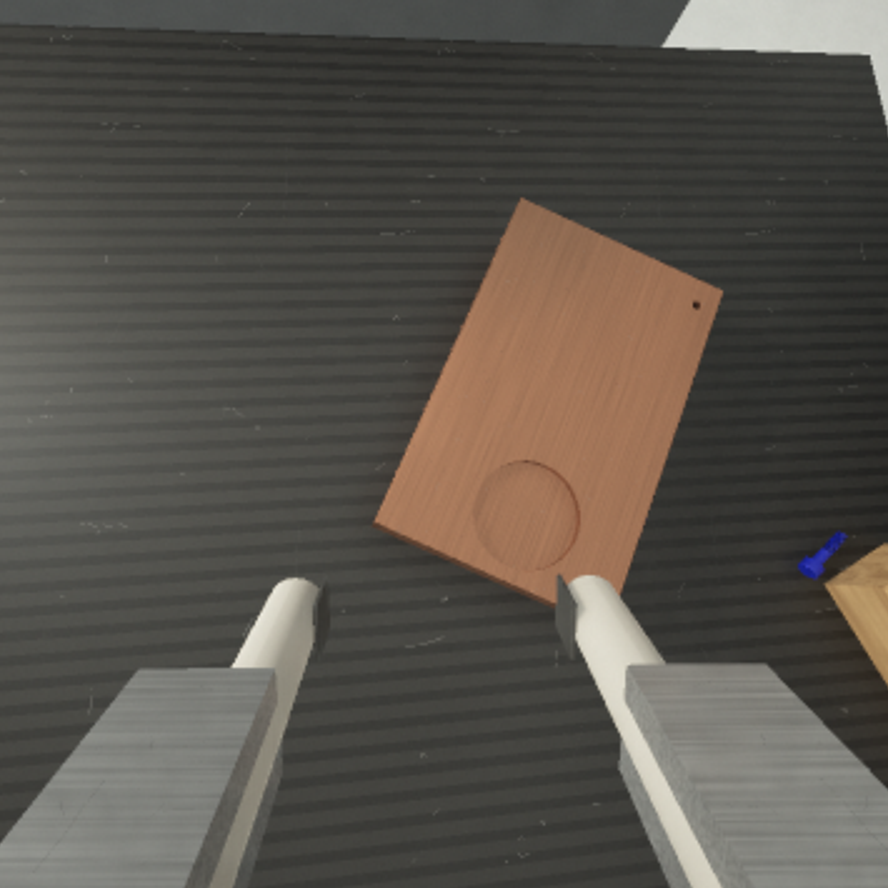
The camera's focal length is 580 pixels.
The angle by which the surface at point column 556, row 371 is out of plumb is 90°.
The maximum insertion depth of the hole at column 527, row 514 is 0.2in.
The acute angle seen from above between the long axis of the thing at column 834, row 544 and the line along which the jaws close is 39°.
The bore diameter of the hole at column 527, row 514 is 2.1in.
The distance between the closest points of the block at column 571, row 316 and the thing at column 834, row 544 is 4.3in.
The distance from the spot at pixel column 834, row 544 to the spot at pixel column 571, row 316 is 8.1in.
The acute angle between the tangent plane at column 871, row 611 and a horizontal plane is 90°.
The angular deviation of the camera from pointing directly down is 14°.
